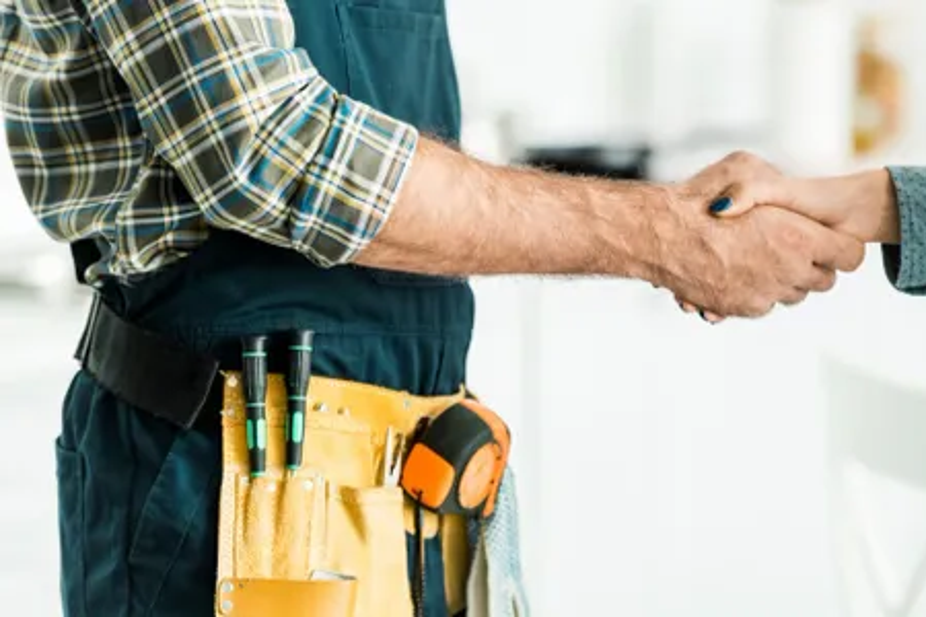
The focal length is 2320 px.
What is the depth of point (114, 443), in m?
1.600
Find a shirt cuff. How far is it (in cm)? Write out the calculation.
Pixel: (352, 184)
Edge pixels: (317, 264), (383, 114)
Size in the image = √((383 - 317)² + (264 - 114)²) = 164 px
Actual size ≈ 10.6 cm
Distance from the camera = focal length · actual size / size in the image = 2320 · 10.6 / 164 = 150.0 cm
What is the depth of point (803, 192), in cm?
190.3
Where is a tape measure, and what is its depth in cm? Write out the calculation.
Pixel: (457, 461)
Edge pixels: (431, 509), (488, 408)
Size in the image = √((488 - 431)² + (509 - 408)²) = 116 px
Actual size ≈ 8.3 cm
Distance from the camera = focal length · actual size / size in the image = 2320 · 8.3 / 116 = 166.0 cm
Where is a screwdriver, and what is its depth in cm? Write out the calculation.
Pixel: (297, 395)
Edge pixels: (293, 472), (303, 330)
Size in the image = √((303 - 293)² + (472 - 330)²) = 142 px
Actual size ≈ 9.6 cm
Distance from the camera = focal length · actual size / size in the image = 2320 · 9.6 / 142 = 156.8 cm
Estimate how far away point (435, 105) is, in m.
1.677
